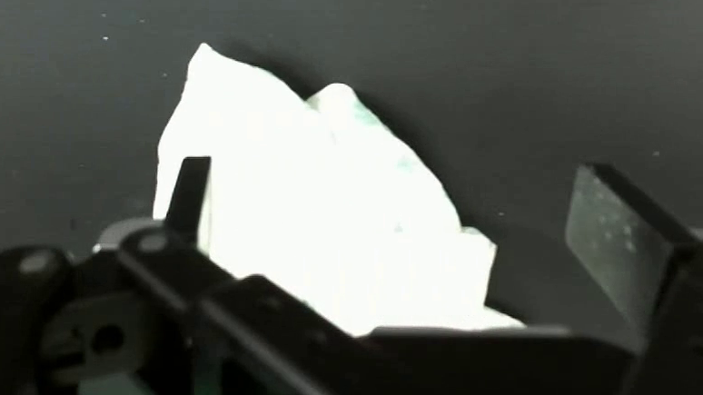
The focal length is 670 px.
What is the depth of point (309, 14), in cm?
31.1
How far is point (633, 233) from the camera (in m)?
0.133
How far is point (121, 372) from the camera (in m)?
0.119
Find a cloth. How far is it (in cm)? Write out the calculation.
Pixel: (329, 214)
Endpoints: (170, 120), (488, 279)
Apparent size = √((488 - 170)² + (279 - 120)²) = 356 px
Physical size ≈ 18.1 cm
Depth = focal length · physical size / apparent size = 670 · 18.1 / 356 = 34.1 cm
